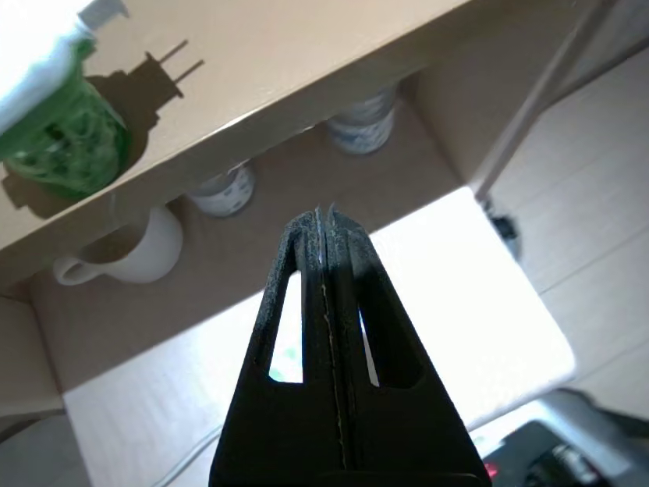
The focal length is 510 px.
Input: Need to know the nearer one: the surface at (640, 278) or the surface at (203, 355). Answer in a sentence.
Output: The surface at (203, 355) is the nearer one.
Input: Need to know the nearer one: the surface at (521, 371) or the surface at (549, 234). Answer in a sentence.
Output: The surface at (521, 371) is the nearer one.
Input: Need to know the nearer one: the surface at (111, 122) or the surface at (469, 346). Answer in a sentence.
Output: The surface at (111, 122) is the nearer one.
